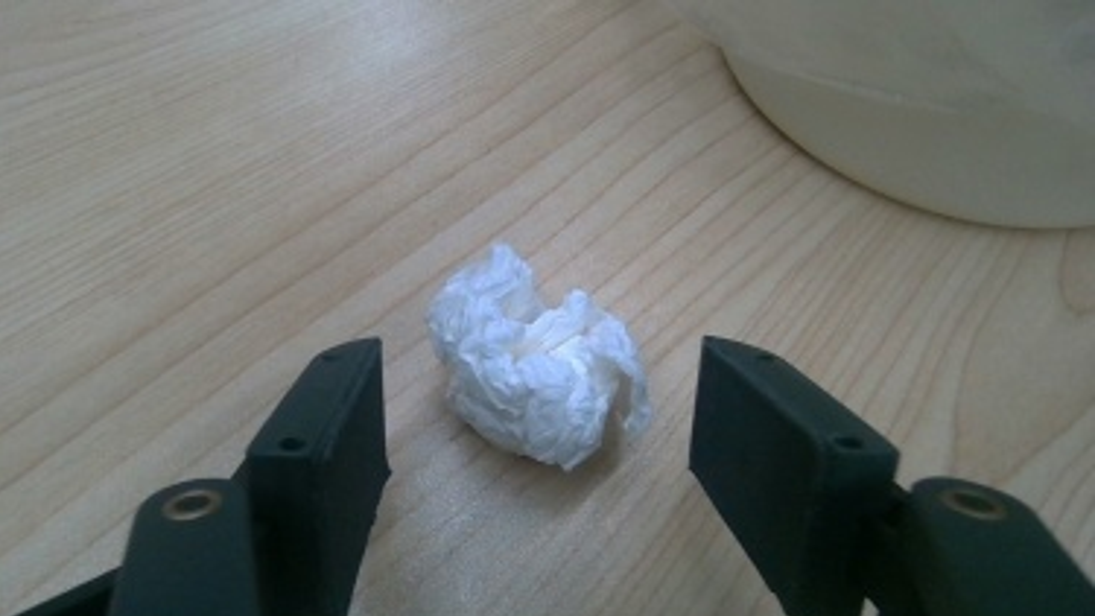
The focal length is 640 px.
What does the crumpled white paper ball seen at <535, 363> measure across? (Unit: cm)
3 cm
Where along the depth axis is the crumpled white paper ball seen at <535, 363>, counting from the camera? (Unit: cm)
9 cm
